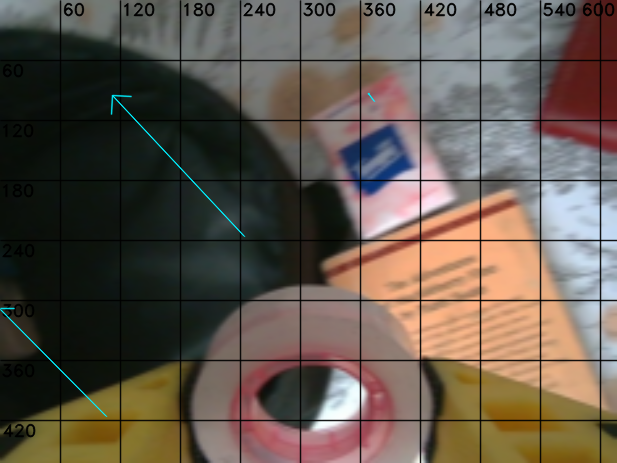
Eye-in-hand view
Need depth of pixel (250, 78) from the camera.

Around 0.26 meters

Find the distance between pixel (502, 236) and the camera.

Around 0.20 meters

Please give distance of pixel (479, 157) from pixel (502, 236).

Around 0.05 meters

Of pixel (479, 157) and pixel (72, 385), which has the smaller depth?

Pixel (479, 157)

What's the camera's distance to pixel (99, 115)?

Around 0.26 meters

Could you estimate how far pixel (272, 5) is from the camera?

Around 0.26 meters

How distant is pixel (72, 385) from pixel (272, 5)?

Around 0.29 meters

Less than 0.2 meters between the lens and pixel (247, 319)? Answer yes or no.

Yes

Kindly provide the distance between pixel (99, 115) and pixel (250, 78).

Around 0.10 meters

